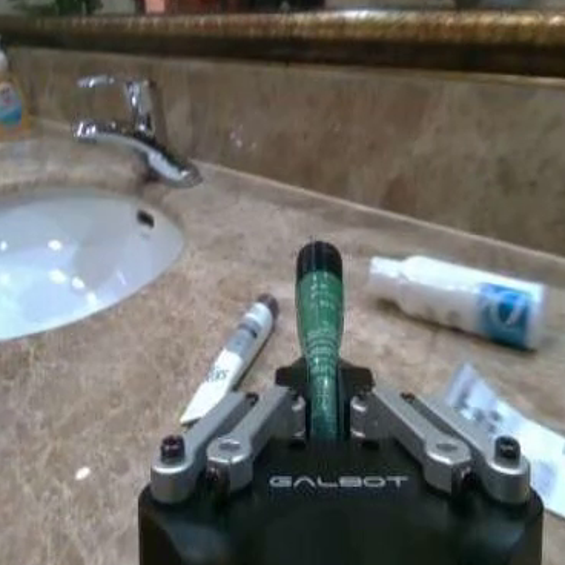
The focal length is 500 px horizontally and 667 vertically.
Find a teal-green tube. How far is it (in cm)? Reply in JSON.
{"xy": [320, 264], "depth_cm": 24.8}
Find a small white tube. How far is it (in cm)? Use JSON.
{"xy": [255, 326], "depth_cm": 39.7}
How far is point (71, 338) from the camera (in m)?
0.43
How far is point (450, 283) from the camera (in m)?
0.40
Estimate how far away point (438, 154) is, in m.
0.55
